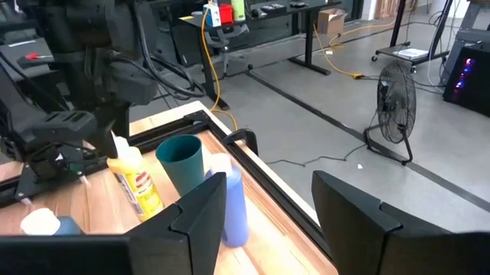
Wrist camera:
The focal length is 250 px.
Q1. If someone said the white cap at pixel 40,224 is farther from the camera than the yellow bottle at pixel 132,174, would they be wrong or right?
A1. Wrong

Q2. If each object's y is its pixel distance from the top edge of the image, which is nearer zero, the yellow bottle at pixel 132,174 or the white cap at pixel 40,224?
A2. The yellow bottle

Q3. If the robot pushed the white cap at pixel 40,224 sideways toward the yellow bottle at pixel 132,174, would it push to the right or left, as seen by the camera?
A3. Right

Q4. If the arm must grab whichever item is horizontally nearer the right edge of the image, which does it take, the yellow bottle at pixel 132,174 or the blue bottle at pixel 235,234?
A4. The blue bottle

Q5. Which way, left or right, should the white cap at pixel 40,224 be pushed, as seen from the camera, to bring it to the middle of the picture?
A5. Right

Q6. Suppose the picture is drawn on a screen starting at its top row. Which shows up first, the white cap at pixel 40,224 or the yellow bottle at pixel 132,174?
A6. The yellow bottle

